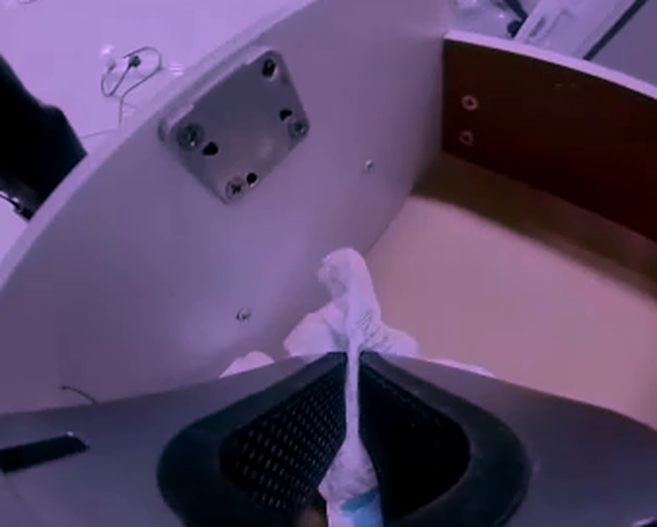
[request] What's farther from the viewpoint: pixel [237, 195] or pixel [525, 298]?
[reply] pixel [525, 298]
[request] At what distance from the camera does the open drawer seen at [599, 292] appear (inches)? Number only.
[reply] 5.6
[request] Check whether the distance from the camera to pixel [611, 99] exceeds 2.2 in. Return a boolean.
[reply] True
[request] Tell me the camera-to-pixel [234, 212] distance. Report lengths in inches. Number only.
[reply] 3.9
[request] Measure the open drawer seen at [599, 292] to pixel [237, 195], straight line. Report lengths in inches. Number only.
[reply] 8.1
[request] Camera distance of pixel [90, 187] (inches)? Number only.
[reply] 2.4
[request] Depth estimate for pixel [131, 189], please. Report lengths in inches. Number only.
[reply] 2.8
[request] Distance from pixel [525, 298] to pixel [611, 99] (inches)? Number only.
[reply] 4.8
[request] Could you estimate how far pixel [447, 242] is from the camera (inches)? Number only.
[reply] 7.3
